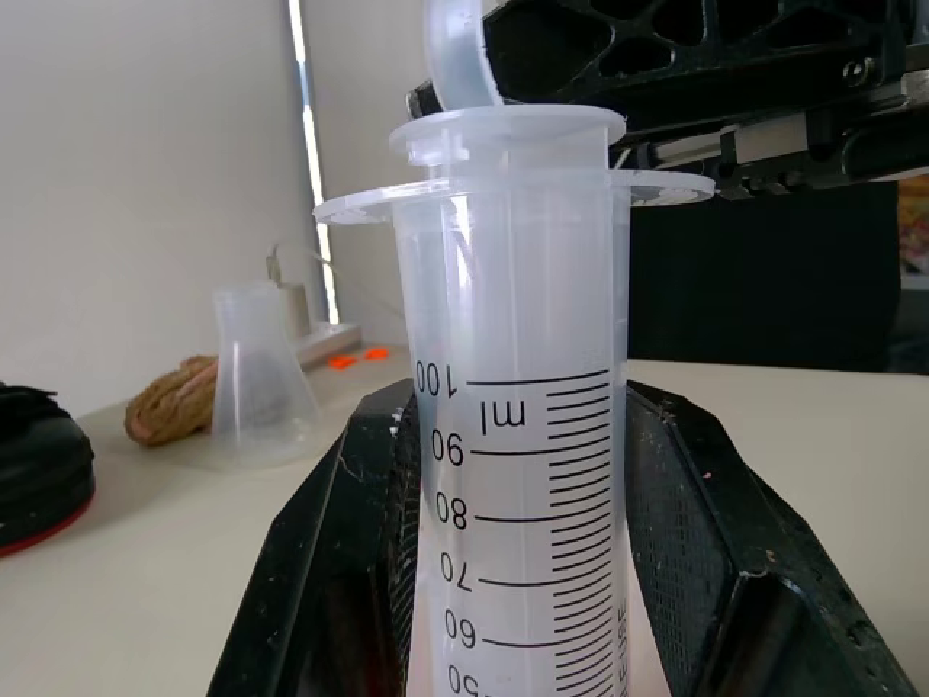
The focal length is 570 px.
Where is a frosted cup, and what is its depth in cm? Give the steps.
Location: (269, 378)
Opposite edges: (218, 374), (302, 374)
Size in pixels = 302 − 218 = 84 px
Real size ≈ 6.2 cm
Distance = focal length × real size ÷ size in pixels = 570 × 6.2 ÷ 84 = 42.1 cm
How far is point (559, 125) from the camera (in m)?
0.077
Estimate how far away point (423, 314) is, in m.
0.088
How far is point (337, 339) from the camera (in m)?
0.722
